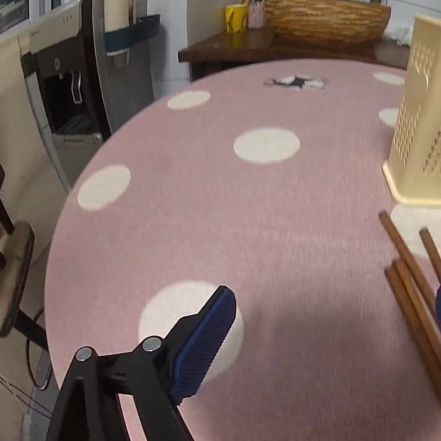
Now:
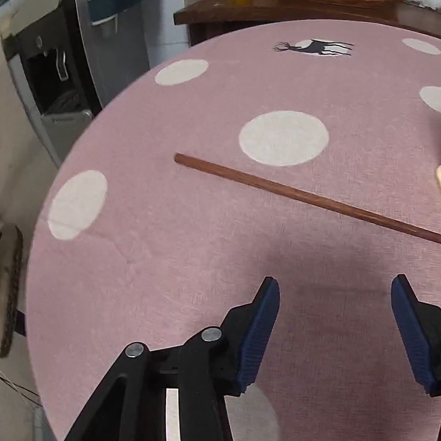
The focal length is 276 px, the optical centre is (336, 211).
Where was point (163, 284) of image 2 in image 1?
[171, 234]
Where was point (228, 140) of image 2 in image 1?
[224, 147]
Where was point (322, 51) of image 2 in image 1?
[302, 85]
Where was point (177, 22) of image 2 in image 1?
[180, 60]
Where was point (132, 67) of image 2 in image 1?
[138, 98]
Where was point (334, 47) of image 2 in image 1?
[312, 82]
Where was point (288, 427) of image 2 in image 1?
[250, 331]
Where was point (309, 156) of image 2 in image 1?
[283, 157]
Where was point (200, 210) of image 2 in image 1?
[203, 189]
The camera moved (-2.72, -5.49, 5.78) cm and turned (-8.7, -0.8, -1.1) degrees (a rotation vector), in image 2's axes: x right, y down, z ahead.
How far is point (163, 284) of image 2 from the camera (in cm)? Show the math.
Match in image 1: (171, 234)
Lens distortion: too large to triangulate
Depth by eye ≈ 13.0 cm
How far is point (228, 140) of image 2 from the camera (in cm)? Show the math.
Match in image 1: (224, 147)
Lens distortion: too large to triangulate
Depth by eye ≈ 20.1 cm
